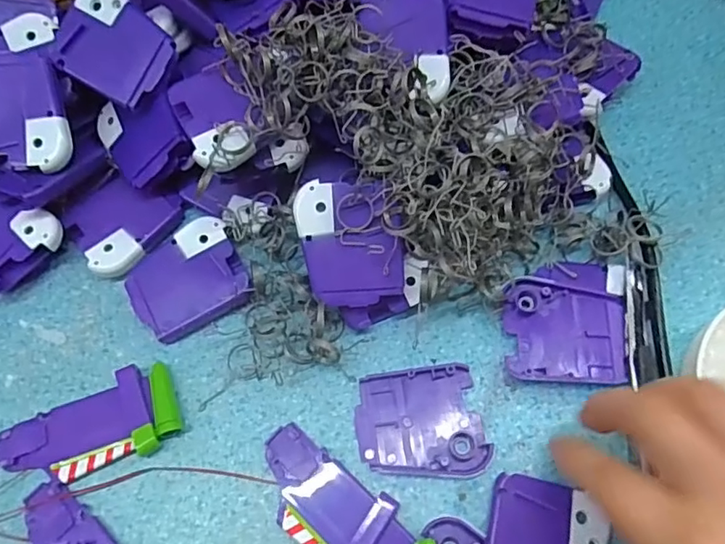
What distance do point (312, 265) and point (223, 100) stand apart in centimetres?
9.5

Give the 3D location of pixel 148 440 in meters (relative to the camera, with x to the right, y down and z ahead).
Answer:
(-0.103, 0.081, 0.268)

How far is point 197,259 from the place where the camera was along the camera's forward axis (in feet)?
0.99

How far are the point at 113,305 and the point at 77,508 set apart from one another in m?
0.10

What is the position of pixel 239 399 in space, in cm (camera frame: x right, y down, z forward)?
(-6.3, 6.5, 28.6)

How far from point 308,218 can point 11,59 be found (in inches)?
6.99

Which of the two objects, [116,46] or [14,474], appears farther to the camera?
[116,46]

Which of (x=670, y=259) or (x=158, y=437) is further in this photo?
(x=670, y=259)

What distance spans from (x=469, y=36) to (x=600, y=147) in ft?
0.34

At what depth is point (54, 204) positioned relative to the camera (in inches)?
12.42

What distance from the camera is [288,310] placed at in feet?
0.97

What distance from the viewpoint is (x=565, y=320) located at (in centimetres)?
29.0

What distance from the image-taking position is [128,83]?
0.30 meters

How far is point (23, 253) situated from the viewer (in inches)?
11.63

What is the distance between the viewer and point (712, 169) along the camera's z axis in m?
0.33

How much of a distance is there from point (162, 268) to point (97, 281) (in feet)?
0.15

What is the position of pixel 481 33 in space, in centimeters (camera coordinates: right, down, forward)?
(6.4, -12.9, 30.5)

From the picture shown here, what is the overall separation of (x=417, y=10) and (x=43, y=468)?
299mm

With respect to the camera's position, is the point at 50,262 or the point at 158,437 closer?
the point at 158,437

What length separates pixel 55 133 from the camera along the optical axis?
291 millimetres

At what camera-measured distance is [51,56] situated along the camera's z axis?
0.30m
